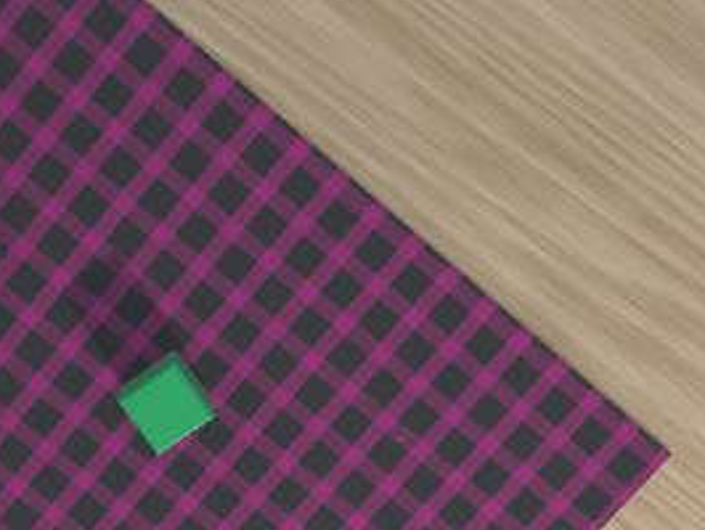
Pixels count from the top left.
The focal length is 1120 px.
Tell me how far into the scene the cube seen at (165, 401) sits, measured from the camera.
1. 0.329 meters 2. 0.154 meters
1
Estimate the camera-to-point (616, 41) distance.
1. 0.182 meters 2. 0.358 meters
2
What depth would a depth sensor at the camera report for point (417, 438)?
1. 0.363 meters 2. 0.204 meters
1
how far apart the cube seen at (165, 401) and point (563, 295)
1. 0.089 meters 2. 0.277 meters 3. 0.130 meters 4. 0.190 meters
3
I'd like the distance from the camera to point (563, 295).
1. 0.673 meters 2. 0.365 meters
2
